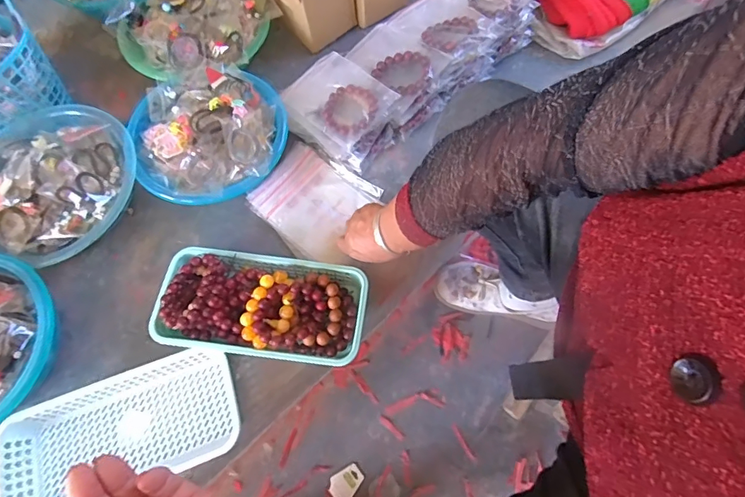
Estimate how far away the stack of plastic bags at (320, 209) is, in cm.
67.5
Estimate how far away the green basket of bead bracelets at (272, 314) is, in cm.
58.5
